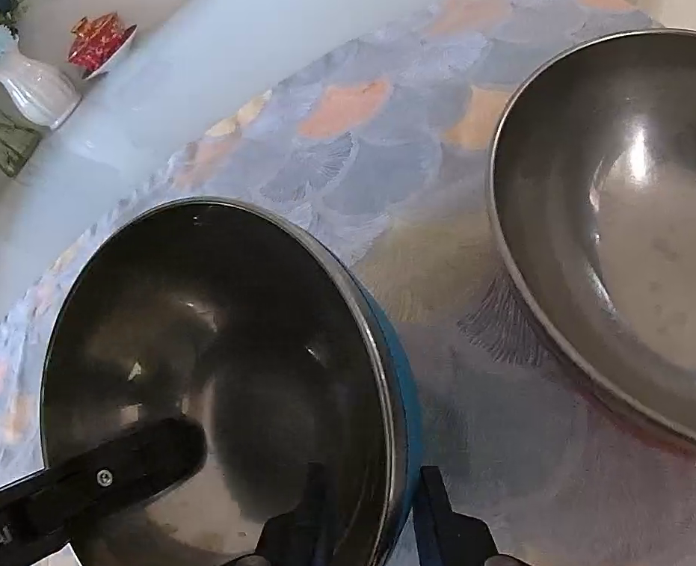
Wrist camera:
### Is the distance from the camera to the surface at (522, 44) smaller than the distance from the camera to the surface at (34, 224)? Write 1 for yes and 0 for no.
1

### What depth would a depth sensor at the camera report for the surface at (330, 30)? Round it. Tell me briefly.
The surface at (330, 30) has a depth from the camera of 32 centimetres.

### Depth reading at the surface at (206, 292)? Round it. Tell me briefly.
The camera is separated from the surface at (206, 292) by 14 centimetres.

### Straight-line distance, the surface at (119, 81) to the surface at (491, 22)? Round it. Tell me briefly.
Going straight from the surface at (119, 81) to the surface at (491, 22) covers 50 centimetres.

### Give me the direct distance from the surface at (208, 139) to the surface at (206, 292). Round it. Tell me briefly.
The distance of the surface at (208, 139) from the surface at (206, 292) is about 20 centimetres.

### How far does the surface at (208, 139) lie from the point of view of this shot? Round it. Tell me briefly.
The surface at (208, 139) sits 31 centimetres from the camera.

